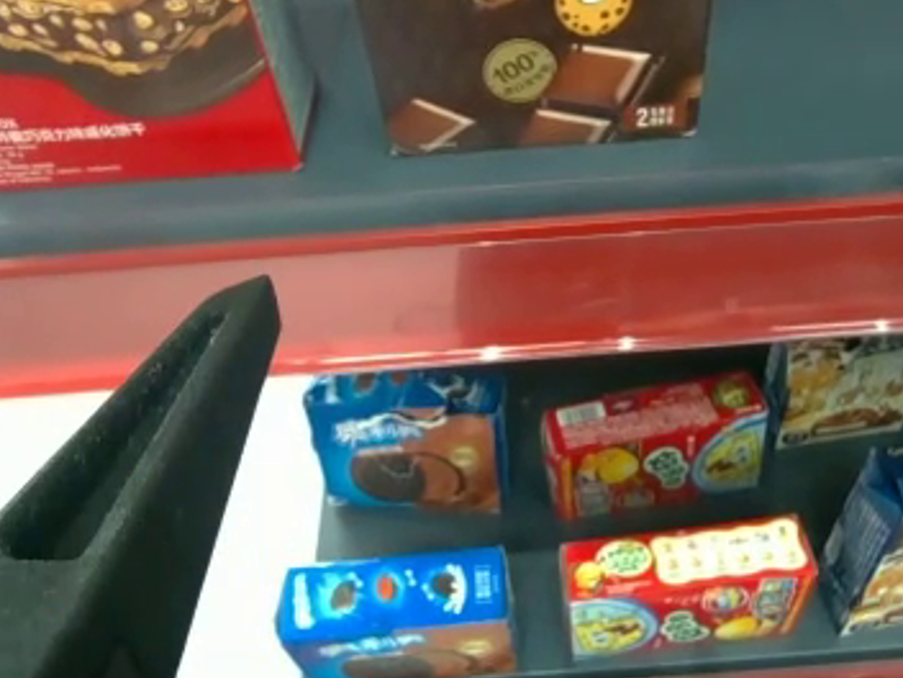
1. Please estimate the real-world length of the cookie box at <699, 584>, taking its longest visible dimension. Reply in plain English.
The real-world length of the cookie box at <699, 584> comes to approximately 13.7cm.
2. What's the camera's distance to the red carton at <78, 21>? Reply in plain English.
The distance between the lens and the red carton at <78, 21> is 18.5cm.
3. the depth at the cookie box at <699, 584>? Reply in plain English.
Seen from the camera, the cookie box at <699, 584> lies at a depth of 45.5cm.
